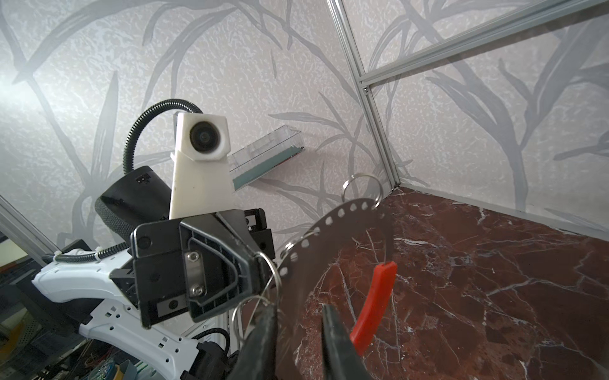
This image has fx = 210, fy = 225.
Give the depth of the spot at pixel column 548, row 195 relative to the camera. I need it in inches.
18.2

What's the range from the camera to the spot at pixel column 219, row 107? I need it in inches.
24.9

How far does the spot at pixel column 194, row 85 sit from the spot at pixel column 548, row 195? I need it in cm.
88.8

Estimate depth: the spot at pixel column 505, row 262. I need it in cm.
43.3

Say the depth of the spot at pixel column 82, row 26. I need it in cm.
50.3

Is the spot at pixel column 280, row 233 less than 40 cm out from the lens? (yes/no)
No.

